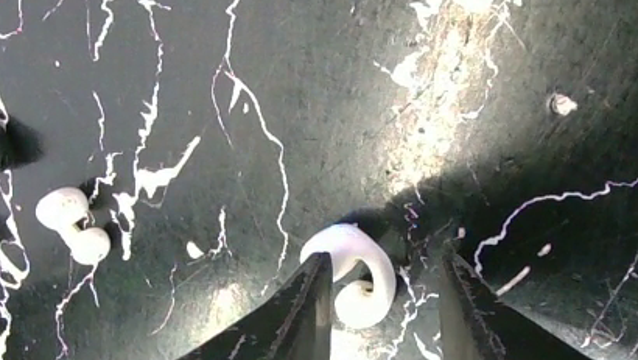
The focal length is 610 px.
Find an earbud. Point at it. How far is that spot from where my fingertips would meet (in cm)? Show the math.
Where the fingertips would meet: pixel (384, 264), depth ≈ 14.9 cm
Earbud: pixel (63, 208), depth ≈ 20.4 cm
Ahead = object depth - fingertip depth = 20.4 - 14.9 = 5.5 cm
Right of the fingertips ≈ -10.9 cm
Down from the fingertips ≈ -1.1 cm
Straight-line distance = √(ahead² + right² + down²) = √(5.5² + (-10.9)² + (-1.1)²) = 12.3 cm
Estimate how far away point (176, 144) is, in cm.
18.3
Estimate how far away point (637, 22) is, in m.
0.116
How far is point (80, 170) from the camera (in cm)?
20.9
